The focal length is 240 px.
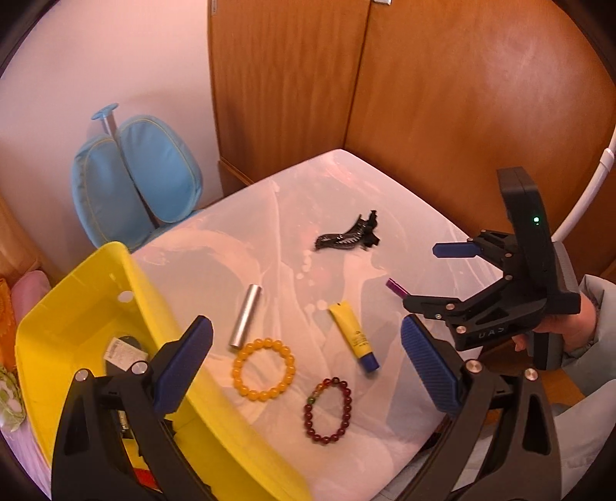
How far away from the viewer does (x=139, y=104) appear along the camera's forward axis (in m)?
0.620

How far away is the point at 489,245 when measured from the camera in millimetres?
188

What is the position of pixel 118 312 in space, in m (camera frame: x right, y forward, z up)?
(-0.261, 0.245, -0.083)

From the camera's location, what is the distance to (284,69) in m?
0.509

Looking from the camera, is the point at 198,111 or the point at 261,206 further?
the point at 198,111

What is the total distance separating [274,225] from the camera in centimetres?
37.6

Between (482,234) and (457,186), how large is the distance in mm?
251

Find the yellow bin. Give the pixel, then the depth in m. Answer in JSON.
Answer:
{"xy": [127, 293], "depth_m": 0.243}

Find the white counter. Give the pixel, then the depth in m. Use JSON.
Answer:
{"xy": [346, 200], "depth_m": 0.426}

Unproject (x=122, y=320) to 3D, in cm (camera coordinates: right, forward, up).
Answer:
(-25.5, 24.7, -9.3)

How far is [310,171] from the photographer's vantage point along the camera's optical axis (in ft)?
1.542

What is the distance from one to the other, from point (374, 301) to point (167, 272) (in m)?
0.300

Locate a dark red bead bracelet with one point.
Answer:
(328, 410)

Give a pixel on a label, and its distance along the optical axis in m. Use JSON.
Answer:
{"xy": [123, 348], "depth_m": 0.207}

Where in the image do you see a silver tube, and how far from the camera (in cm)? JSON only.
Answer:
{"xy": [246, 316], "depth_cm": 27.0}

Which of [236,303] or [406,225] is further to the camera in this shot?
[406,225]

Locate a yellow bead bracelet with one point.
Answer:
(263, 368)

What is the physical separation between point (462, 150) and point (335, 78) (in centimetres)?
32.2

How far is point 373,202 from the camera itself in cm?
43.2

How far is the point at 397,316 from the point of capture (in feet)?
0.979

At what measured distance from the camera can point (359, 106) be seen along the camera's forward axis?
0.467 m

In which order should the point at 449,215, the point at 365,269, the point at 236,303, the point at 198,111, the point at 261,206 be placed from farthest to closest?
1. the point at 198,111
2. the point at 449,215
3. the point at 261,206
4. the point at 365,269
5. the point at 236,303

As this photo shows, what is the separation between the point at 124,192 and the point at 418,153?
790mm
